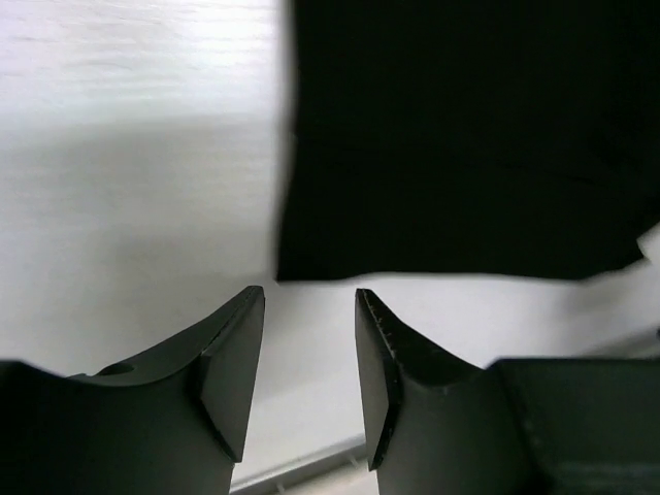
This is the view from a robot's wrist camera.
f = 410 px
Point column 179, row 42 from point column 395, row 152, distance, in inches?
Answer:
3.7 inches
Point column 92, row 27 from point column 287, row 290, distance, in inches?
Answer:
4.7 inches
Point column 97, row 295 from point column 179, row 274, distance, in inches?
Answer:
1.2 inches
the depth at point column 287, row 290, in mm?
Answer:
185 millimetres
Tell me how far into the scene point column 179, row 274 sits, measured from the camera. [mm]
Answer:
161 millimetres
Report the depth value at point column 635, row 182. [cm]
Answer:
25.3 centimetres
